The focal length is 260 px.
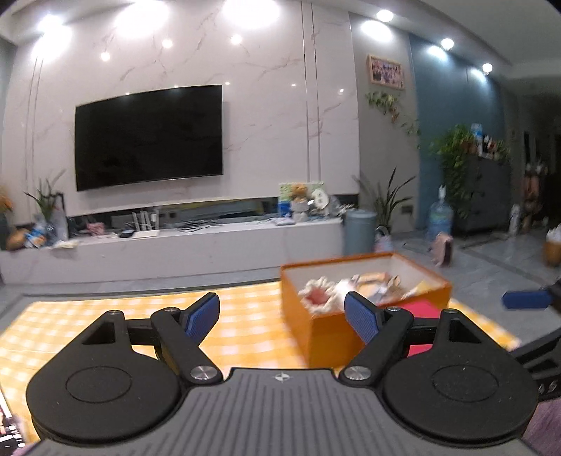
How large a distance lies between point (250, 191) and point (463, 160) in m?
2.116

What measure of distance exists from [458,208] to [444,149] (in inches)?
24.85

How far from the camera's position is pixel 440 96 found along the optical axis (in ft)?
6.992

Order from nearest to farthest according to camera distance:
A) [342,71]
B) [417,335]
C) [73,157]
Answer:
[417,335] < [73,157] < [342,71]

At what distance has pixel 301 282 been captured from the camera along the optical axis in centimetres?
54.4

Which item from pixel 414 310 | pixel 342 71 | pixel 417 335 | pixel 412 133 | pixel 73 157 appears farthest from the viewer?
pixel 412 133

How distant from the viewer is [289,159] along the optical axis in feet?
6.558

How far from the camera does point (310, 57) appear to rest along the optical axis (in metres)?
1.810

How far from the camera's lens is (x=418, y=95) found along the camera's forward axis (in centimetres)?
208.4

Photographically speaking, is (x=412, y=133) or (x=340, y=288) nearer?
(x=340, y=288)

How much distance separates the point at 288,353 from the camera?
424mm

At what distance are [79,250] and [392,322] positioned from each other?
2119 millimetres

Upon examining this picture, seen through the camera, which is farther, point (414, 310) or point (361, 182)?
point (361, 182)

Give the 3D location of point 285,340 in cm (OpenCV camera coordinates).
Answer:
(1.1, 20.0, 46.1)

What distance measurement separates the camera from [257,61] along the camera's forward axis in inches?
68.35

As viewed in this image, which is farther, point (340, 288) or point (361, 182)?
point (361, 182)

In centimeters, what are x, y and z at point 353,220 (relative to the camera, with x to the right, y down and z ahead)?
(52.2, -9.2, 178.3)

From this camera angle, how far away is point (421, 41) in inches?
75.93

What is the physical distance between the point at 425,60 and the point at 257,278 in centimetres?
275.0

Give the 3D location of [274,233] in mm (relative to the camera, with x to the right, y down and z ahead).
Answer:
(-35, -6, 1854)

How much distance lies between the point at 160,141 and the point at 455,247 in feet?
8.727

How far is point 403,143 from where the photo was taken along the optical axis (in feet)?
7.147

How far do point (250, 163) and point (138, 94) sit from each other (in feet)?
3.396
